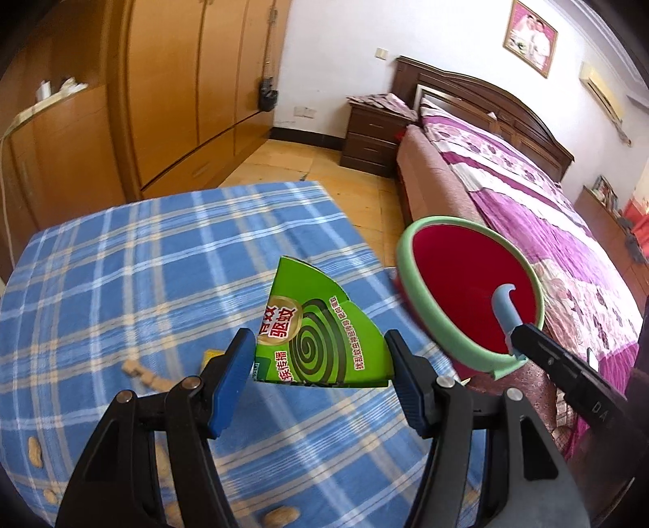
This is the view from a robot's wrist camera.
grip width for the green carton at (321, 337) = 6 centimeters
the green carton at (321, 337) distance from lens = 11 centimeters
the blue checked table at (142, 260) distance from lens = 23 centimeters
